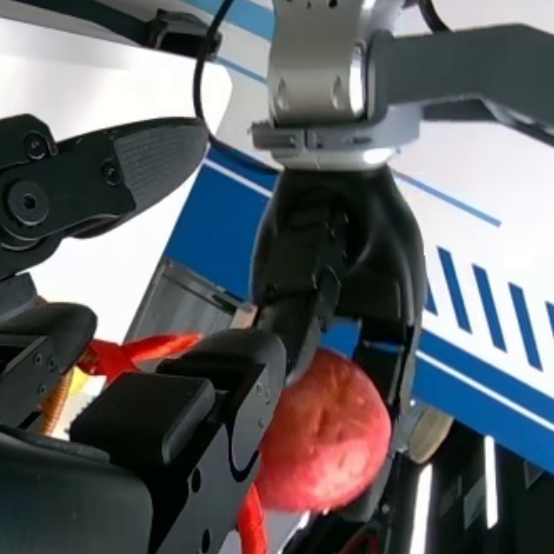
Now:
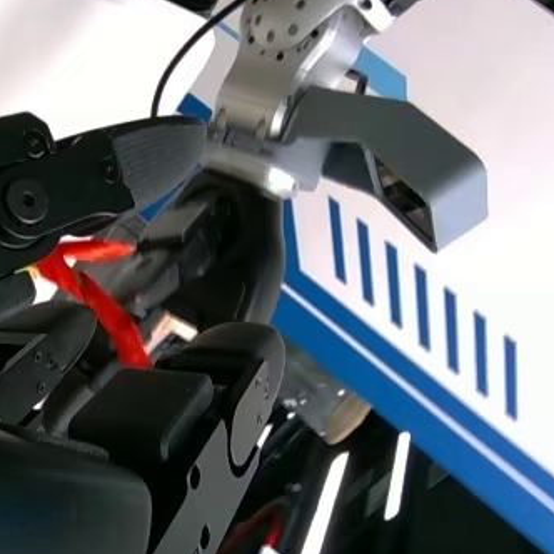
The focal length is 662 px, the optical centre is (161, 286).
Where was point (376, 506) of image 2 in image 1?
[473, 516]
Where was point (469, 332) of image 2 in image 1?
[545, 325]
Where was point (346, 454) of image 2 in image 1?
[430, 467]
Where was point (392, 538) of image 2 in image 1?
[499, 547]
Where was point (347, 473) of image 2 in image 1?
[435, 485]
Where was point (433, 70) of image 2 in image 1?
hidden
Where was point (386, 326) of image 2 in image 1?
[455, 332]
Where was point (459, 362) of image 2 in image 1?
[541, 358]
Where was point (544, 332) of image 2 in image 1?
out of view
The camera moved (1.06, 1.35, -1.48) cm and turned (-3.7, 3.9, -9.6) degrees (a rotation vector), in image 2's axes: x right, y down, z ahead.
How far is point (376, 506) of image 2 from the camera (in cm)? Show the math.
In image 1: (473, 516)
Lens distortion: small
With the camera's turn undone = (473, 516) rotated by (3.7, -3.9, 9.6) degrees = (377, 506)
Disparity in x = 377 − 376 = 1 px, too small to triangulate
Depth by eye ≈ 421.2 cm
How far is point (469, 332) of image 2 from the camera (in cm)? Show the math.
In image 1: (545, 325)
Lens distortion: small
With the camera's turn undone = (545, 325) rotated by (3.7, -3.9, 9.6) degrees = (478, 339)
Disparity in x = 478 − 469 = 9 px, too small to triangulate
Depth by eye ≈ 115.1 cm
